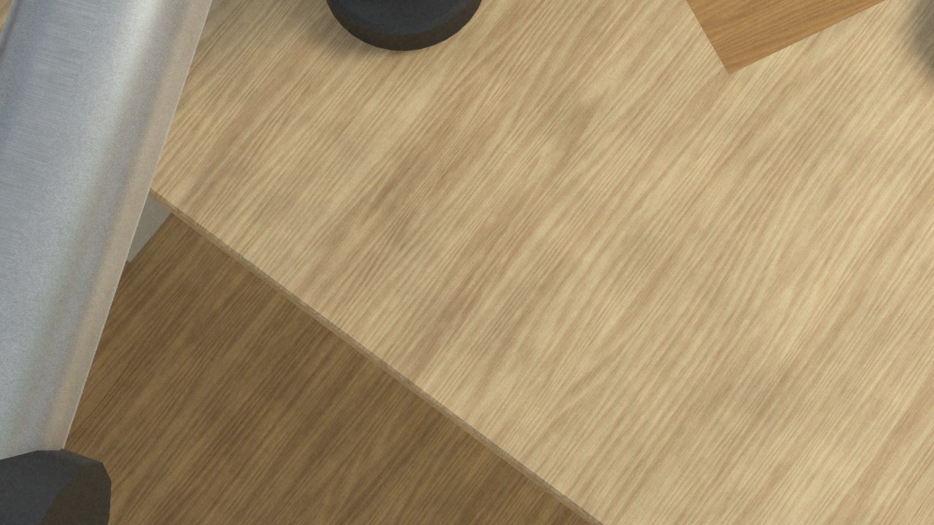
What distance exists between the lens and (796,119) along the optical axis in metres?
1.040

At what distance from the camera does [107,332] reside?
1.661 m

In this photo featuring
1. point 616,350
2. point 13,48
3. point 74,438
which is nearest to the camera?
point 13,48

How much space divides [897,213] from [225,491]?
0.838m

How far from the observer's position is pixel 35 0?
544 mm

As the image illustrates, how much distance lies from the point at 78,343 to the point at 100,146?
6.9cm

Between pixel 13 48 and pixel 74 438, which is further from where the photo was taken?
pixel 74 438

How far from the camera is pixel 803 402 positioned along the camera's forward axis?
99.1 centimetres

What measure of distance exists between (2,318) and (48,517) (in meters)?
0.069

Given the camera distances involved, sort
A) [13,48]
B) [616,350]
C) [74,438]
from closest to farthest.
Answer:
[13,48], [616,350], [74,438]

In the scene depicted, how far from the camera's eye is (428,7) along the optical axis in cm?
103.3

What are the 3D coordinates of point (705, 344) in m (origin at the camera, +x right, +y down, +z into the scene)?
(0.153, 0.053, 1.003)

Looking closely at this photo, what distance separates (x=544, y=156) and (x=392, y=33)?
12.9 cm

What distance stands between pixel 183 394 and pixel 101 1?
3.734ft

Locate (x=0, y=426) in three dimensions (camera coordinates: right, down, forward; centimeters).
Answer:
(-15.7, 5.5, 52.6)

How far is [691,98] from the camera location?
1.047 m

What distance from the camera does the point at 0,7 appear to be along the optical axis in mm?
1084

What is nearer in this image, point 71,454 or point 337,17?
point 71,454

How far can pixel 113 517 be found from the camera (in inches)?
63.35

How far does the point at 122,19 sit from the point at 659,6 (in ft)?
1.929

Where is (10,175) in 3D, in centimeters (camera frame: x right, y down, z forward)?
(-15.5, -3.0, 53.1)

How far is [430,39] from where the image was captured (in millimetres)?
1048

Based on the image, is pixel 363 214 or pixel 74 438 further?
pixel 74 438
